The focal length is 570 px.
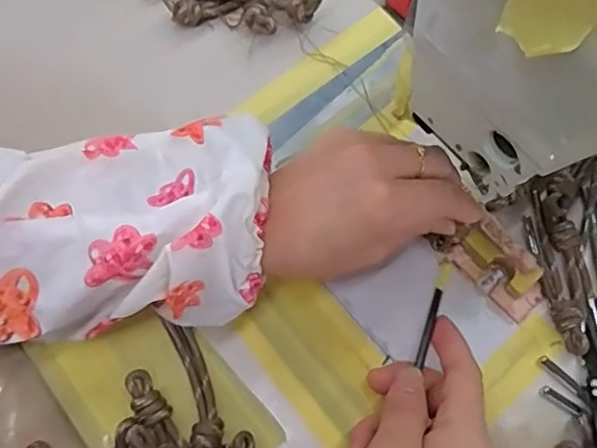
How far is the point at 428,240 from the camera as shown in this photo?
0.33 meters

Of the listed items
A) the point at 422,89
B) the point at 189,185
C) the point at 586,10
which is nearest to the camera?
the point at 586,10

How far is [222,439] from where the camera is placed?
294 millimetres

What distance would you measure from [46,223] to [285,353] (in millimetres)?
135

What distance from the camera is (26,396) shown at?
31.4cm

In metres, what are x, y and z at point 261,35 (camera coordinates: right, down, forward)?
(-0.025, -0.126, 0.385)

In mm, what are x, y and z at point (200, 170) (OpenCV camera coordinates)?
(-47, -26, 280)

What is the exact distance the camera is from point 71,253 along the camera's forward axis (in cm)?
27.4

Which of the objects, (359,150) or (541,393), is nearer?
(359,150)

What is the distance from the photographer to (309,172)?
26.9cm

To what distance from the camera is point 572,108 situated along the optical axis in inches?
6.97

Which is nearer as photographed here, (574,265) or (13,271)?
(13,271)

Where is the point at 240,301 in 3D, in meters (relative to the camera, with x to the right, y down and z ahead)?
(-0.027, 0.037, 0.275)

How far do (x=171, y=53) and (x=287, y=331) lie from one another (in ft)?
0.67

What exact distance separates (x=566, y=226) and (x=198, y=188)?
204 mm

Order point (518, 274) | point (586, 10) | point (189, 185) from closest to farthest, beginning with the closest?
point (586, 10) < point (189, 185) < point (518, 274)

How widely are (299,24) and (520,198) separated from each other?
0.18 meters

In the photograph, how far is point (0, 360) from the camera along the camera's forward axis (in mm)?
321

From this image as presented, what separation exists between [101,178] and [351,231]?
12.7 centimetres

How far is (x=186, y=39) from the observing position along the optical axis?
0.39 m

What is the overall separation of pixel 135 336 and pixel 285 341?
0.08 metres

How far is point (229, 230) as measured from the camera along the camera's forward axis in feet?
0.84
